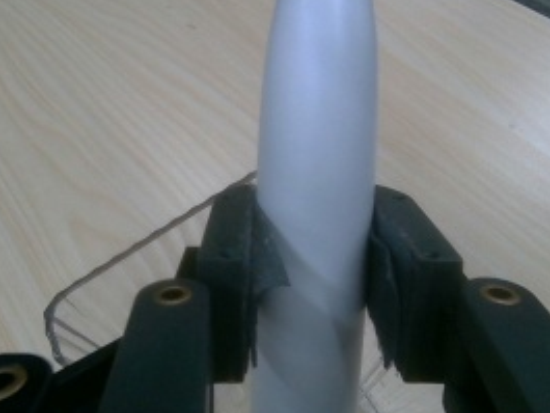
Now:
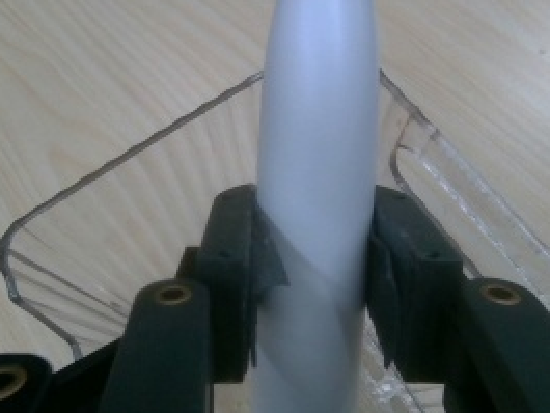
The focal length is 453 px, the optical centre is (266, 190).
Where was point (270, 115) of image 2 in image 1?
moved
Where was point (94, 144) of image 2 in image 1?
[110, 213]
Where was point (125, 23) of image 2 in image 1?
[139, 104]
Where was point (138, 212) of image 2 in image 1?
hidden
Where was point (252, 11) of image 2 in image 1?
[252, 92]
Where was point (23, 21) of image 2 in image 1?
[49, 103]
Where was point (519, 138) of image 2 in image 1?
[494, 204]
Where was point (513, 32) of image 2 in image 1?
[485, 108]
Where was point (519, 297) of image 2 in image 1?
on the gripper
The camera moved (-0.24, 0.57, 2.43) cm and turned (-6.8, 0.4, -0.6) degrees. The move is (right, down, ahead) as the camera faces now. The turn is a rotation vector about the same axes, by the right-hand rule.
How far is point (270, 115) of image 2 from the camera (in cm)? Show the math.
Match in image 1: it moved, so can't triangulate
Depth ≈ 9.0 cm
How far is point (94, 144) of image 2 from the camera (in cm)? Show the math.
Match in image 1: (110, 213)
Lens distortion: small
With the camera's turn undone = (110, 213) rotated by (6.8, -0.4, 0.6) degrees = (106, 158)
Parallax in y = 158 − 144 = 14 px
Pixels from centre = 158 − 190 = -32 px
Depth = (focal length × move down − pixels from centre × move ahead) ÷ parallax = (453 × 0.57 − (-32) × 2.43) ÷ 14 = (258.21 − (-77.76)) ÷ 14 = 335.97 ÷ 14 = 24.0 cm
